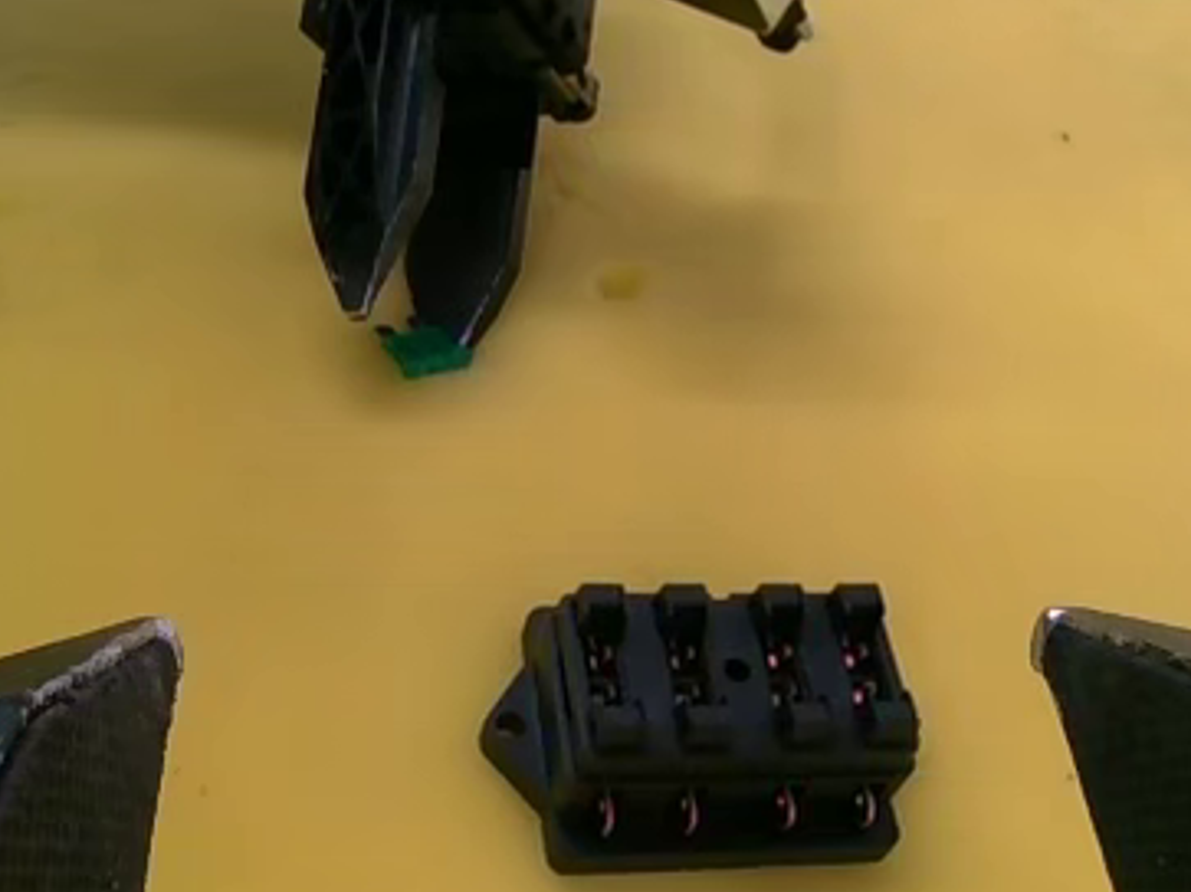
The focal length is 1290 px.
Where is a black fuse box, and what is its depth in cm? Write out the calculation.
Pixel: (677, 726)
Endpoints: (487, 728), (917, 728)
Span in the image = 917 - 487 = 430 px
Real span: about 7.7 cm
Depth = focal length * real span / span in the image = 1290 * 7.7 / 430 = 23.1 cm
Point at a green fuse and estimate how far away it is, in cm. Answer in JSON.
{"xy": [421, 349], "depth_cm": 29.0}
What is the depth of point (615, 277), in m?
0.320
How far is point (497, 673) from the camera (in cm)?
24.9
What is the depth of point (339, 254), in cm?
27.4
